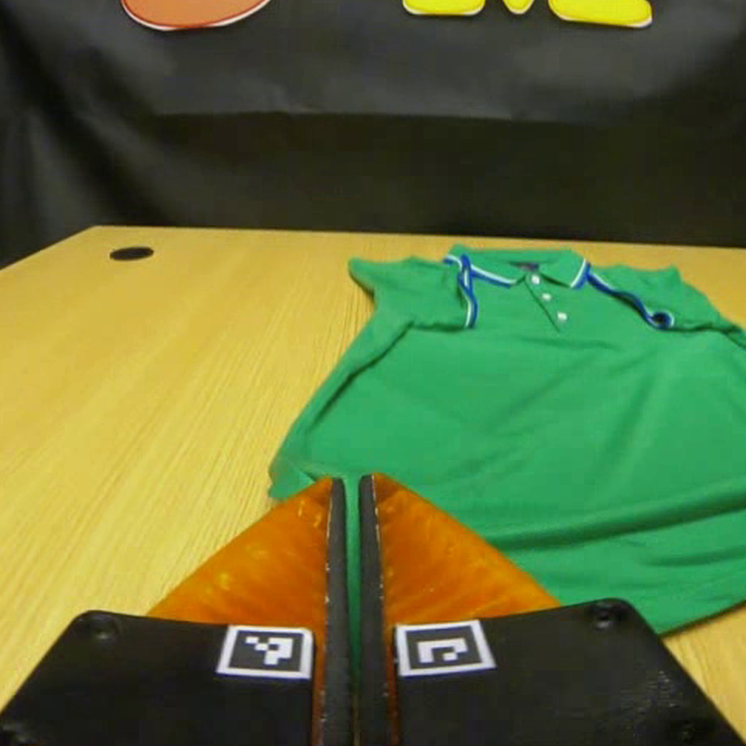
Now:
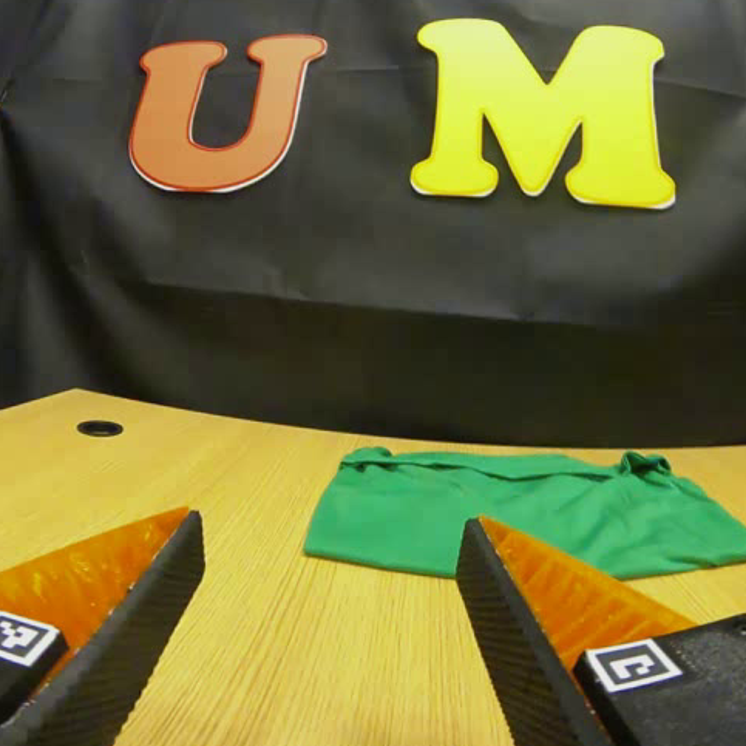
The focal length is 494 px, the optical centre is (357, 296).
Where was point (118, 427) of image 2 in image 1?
[147, 250]
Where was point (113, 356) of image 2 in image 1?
[128, 188]
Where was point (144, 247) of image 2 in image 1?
[147, 84]
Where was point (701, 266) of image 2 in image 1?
[675, 83]
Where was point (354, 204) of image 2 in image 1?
[350, 26]
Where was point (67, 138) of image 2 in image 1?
[58, 2]
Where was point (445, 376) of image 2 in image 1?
[446, 171]
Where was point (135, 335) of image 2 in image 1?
[148, 166]
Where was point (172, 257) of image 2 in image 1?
[176, 88]
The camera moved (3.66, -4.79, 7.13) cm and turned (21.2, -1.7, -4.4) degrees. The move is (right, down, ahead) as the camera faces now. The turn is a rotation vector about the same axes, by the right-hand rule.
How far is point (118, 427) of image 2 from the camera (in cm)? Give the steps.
Same point in image 1: (147, 250)
Lens distortion: too large to triangulate
Depth by eye ≈ 49.4 cm
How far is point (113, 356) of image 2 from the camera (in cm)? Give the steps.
Same point in image 1: (128, 188)
Lens distortion: too large to triangulate
Depth by eye ≈ 66.0 cm
